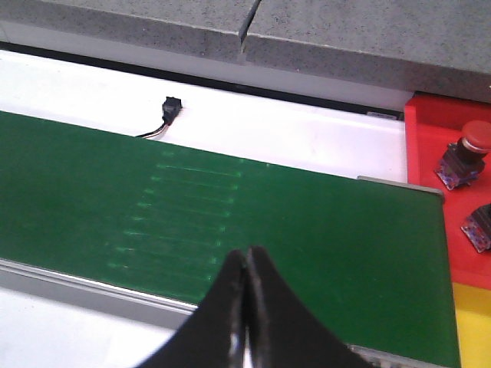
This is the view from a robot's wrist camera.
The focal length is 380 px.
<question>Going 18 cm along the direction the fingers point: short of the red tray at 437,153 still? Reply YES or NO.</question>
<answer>YES.</answer>
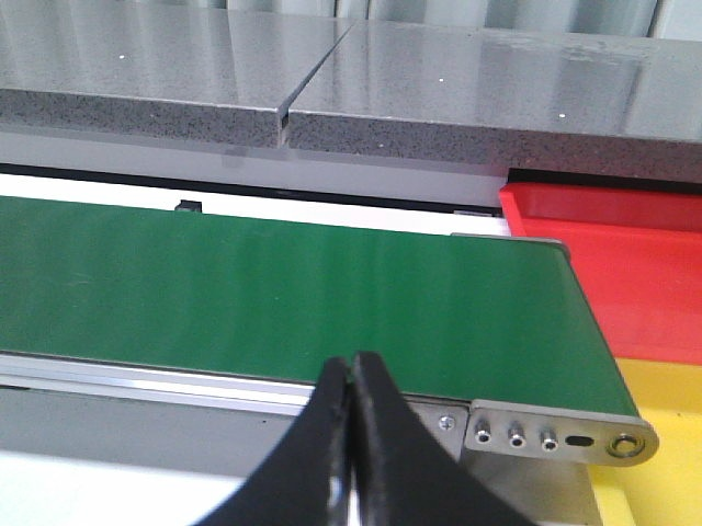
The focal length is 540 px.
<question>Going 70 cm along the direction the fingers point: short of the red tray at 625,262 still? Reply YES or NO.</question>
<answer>NO.</answer>
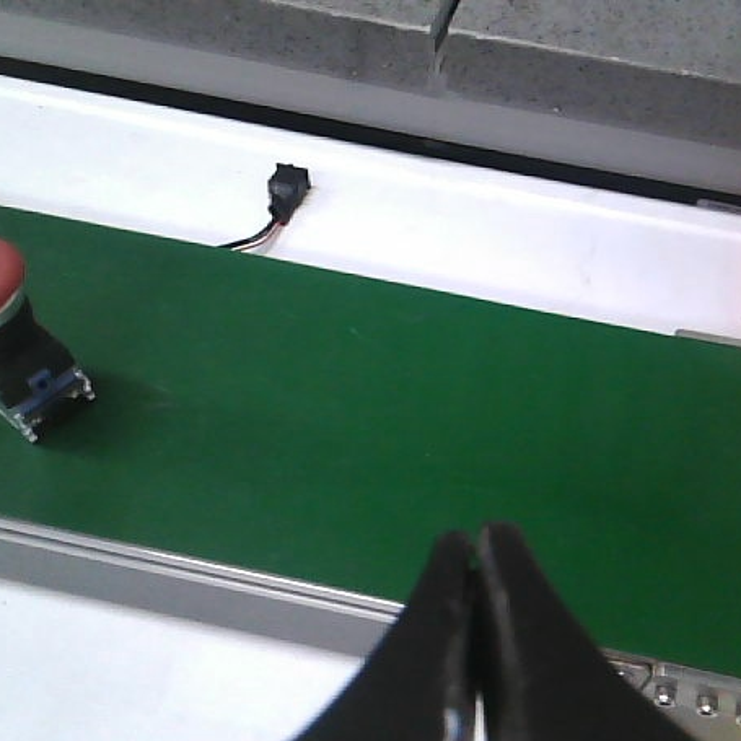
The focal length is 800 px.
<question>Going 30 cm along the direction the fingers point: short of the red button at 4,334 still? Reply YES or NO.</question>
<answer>NO.</answer>
